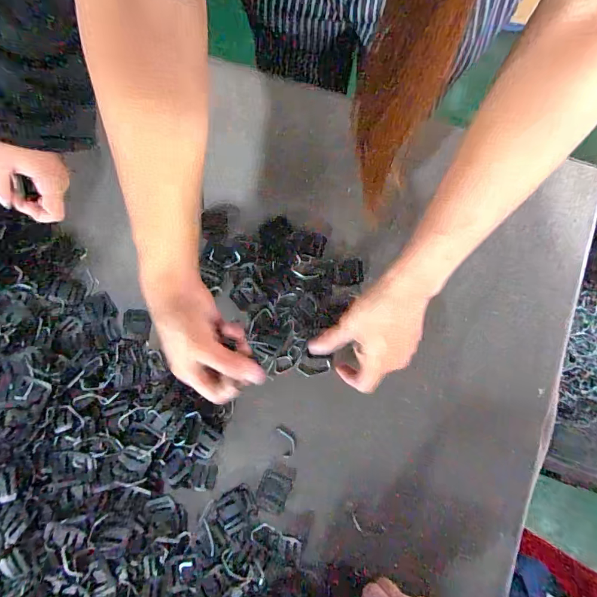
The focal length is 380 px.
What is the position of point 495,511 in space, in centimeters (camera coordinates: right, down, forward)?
(20.0, 21.6, 39.0)

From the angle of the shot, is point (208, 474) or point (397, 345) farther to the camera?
point (208, 474)

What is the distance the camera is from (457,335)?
433 millimetres

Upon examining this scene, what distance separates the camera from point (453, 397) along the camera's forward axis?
413 millimetres

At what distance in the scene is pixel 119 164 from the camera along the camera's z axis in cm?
29.2

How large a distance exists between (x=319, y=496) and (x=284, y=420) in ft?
0.276

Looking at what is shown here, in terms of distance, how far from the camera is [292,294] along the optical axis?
0.436m

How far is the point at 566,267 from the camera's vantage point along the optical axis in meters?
0.445

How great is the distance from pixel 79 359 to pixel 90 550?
0.186 m

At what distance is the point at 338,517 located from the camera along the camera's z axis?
0.392 m

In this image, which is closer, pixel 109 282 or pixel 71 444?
pixel 71 444

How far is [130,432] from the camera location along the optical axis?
15.52 inches

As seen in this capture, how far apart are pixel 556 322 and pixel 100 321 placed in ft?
1.671

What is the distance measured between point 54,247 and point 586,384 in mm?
733

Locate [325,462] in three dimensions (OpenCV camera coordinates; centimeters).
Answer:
(2.9, 17.3, 40.6)

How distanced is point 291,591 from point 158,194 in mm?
384

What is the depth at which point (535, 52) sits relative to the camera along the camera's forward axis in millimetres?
244

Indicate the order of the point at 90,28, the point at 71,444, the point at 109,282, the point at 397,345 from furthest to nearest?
the point at 109,282, the point at 71,444, the point at 397,345, the point at 90,28

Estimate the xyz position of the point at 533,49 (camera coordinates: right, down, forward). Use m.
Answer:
(0.150, -0.159, 0.246)

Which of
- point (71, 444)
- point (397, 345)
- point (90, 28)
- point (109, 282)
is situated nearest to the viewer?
point (90, 28)

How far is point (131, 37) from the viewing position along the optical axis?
25.6 cm
